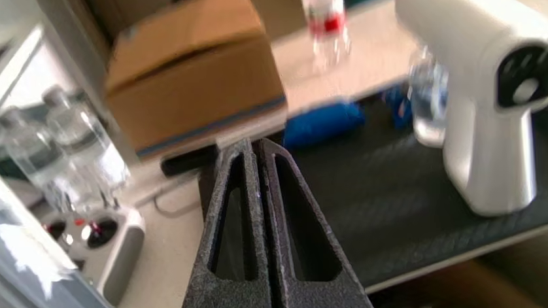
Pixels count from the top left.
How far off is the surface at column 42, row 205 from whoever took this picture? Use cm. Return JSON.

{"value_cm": 65.4}

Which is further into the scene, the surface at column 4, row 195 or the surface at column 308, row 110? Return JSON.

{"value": "surface at column 308, row 110"}

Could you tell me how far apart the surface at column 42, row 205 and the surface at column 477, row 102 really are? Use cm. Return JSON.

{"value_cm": 62.5}

